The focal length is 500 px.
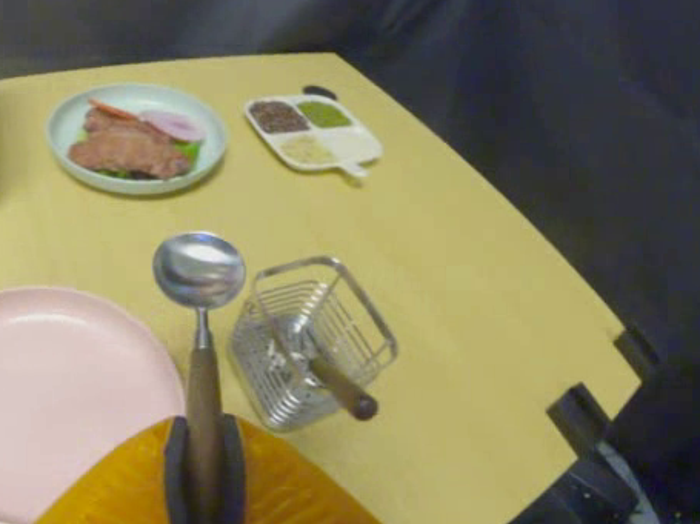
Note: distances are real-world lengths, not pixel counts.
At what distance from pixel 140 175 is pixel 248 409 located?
0.908ft

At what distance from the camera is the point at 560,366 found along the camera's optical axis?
505 millimetres

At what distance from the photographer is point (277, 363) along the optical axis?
1.086 feet

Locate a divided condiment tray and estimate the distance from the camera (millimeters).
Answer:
[313,131], 640 millimeters

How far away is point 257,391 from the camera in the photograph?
34.2 centimetres

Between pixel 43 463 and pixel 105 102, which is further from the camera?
pixel 105 102

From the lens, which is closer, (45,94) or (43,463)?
(43,463)

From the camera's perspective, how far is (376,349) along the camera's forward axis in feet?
1.41

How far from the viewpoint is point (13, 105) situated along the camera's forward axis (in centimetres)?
48.5

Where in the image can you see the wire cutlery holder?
[311, 340]

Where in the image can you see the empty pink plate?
(16, 397)

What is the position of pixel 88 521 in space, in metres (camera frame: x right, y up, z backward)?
(-0.046, -0.060, -0.076)

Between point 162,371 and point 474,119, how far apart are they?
0.98 metres

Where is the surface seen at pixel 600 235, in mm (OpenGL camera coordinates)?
(514, 47, -928)

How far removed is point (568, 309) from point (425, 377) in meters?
0.26

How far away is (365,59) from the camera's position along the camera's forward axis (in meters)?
0.97

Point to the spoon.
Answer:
(200, 305)

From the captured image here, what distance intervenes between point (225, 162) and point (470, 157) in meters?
0.74

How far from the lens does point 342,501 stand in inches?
3.82

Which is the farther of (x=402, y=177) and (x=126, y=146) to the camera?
(x=402, y=177)

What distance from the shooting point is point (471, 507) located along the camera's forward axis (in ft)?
1.16
